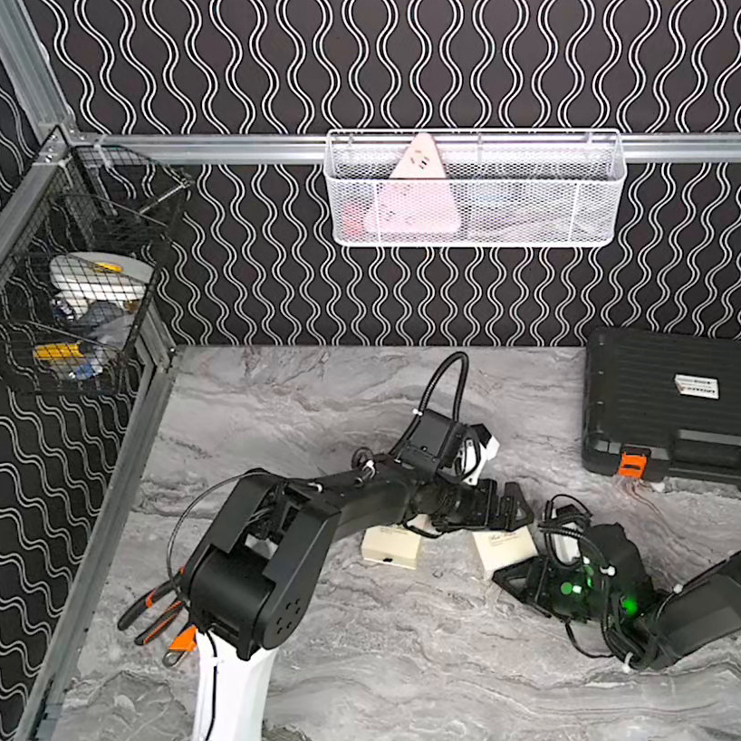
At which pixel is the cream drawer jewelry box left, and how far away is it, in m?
(381, 543), 0.955 m
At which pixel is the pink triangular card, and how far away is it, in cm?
(420, 199), 87.8 cm
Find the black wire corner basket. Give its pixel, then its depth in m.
(62, 300), 0.845 m
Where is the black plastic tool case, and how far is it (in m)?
(657, 407), 1.065 m
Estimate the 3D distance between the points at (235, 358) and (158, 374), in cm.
17.0
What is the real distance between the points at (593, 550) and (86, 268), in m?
0.676
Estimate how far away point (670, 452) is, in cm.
101.5
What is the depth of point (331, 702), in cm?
85.2
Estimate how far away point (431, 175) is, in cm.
90.6
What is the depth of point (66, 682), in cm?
87.8
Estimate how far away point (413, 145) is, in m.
0.901
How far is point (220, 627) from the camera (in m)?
0.573
